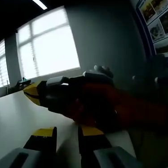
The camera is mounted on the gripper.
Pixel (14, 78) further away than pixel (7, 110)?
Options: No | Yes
Yes
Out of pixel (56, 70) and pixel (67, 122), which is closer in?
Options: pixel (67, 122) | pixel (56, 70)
pixel (67, 122)
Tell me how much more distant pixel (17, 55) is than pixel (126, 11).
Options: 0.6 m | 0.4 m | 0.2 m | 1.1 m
0.6 m
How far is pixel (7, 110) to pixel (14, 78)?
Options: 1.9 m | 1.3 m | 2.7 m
2.7 m
